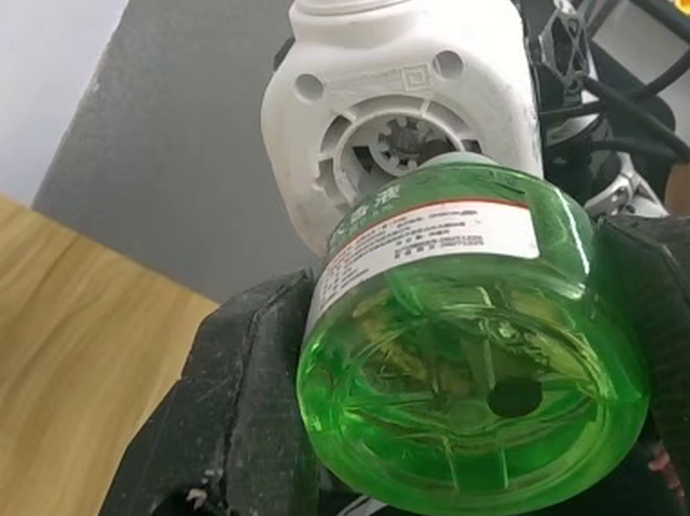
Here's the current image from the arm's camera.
Depth reading at the small translucent green plastic bottle? Tell me briefly. -> The z-distance from the camera to the small translucent green plastic bottle is 91 millimetres.
need width of the small translucent green plastic bottle
Tell me briefly. -> The small translucent green plastic bottle is approximately 40 millimetres in width.
